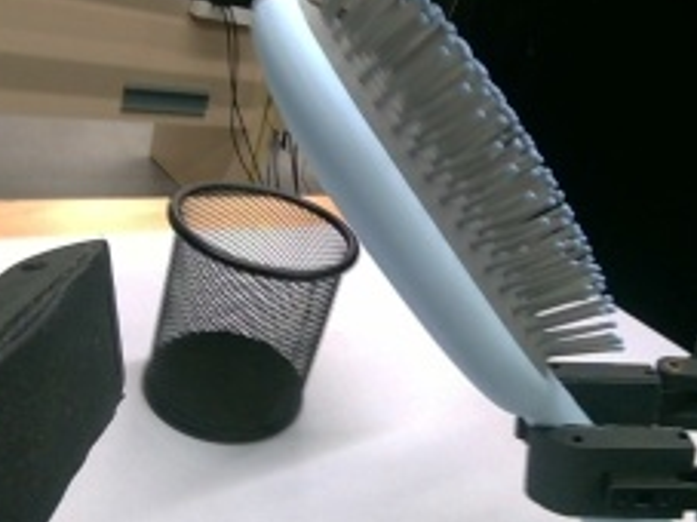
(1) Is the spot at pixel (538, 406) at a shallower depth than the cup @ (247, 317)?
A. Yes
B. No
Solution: A. Yes
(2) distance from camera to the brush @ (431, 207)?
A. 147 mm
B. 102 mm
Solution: A. 147 mm
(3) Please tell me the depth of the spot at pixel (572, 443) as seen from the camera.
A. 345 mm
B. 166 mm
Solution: B. 166 mm
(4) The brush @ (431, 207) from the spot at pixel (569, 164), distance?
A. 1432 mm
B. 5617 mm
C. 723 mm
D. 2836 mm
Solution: A. 1432 mm
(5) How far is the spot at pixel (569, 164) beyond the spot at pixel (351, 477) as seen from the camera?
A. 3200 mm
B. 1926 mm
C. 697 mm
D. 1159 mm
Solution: D. 1159 mm
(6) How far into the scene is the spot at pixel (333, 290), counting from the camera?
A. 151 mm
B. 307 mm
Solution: B. 307 mm
